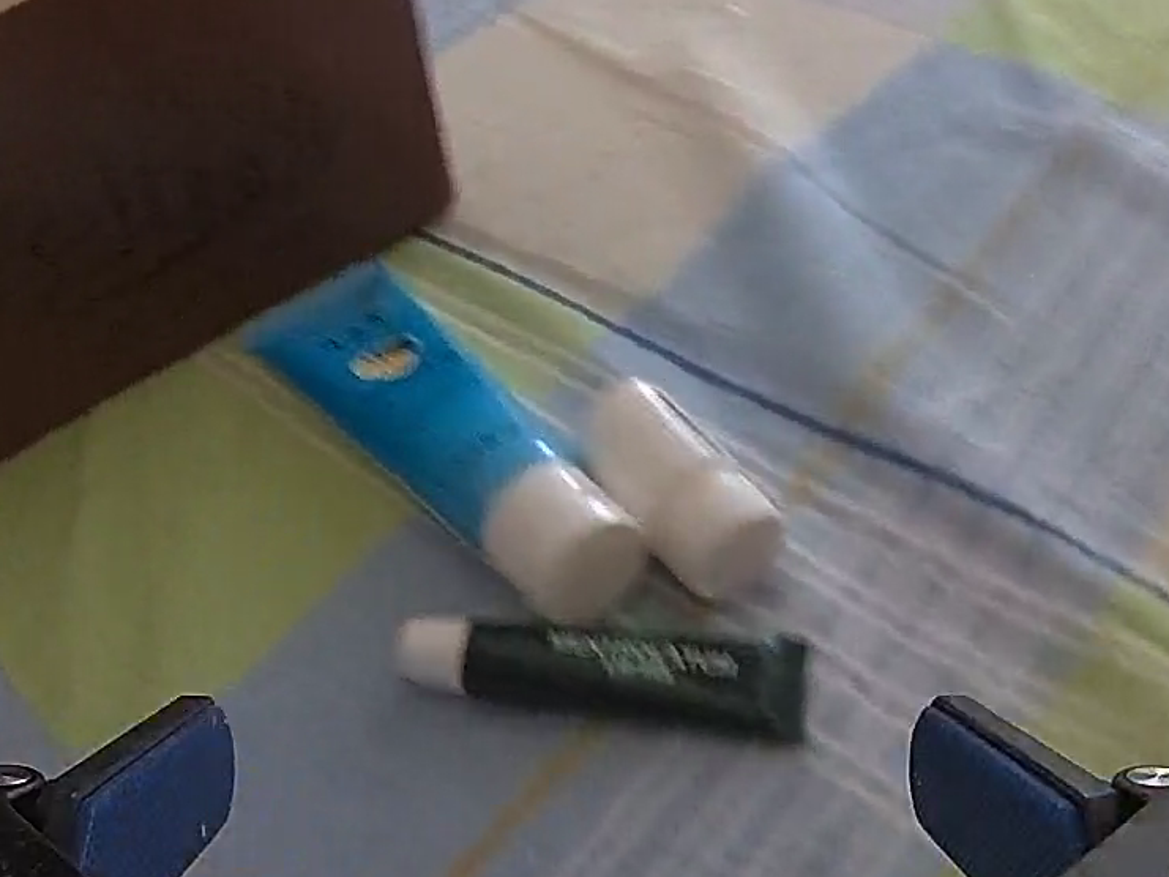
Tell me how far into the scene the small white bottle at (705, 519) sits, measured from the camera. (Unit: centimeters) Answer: 24.1 cm
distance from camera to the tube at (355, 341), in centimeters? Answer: 31.1 cm
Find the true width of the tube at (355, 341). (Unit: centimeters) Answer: 3.3 cm
